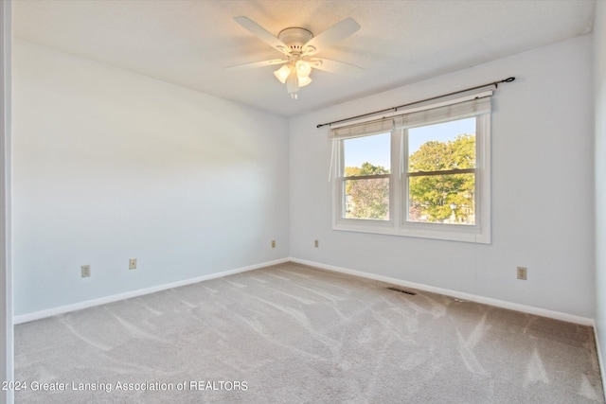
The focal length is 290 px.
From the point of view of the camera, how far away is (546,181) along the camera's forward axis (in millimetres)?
2576

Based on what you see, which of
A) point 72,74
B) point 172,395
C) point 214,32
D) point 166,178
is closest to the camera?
point 172,395

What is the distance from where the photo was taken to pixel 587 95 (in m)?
2.40

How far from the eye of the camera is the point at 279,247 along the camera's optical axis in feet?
15.5

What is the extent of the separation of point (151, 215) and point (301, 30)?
2511 mm

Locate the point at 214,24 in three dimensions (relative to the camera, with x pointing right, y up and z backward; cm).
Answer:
(-68, 137, -221)

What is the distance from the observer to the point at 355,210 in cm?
411

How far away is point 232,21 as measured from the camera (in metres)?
2.18

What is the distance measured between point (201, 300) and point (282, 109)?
2911 mm

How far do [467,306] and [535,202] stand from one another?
1.17 m

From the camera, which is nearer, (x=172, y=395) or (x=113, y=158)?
(x=172, y=395)

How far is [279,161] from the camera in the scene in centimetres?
474

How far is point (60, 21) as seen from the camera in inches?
87.0

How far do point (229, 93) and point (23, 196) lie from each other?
2.35 metres

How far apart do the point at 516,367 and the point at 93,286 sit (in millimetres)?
3617

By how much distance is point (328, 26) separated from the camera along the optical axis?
225 cm

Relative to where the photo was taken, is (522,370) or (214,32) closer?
(522,370)

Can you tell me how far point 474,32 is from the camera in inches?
92.8

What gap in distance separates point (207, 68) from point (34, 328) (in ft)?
9.14

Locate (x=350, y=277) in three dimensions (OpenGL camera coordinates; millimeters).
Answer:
(644, -1019, -3871)

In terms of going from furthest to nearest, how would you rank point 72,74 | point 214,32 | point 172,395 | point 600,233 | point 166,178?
1. point 166,178
2. point 72,74
3. point 214,32
4. point 600,233
5. point 172,395

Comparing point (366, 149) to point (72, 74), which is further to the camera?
point (366, 149)

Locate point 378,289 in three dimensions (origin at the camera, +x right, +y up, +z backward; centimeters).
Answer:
(88, -102, -334)
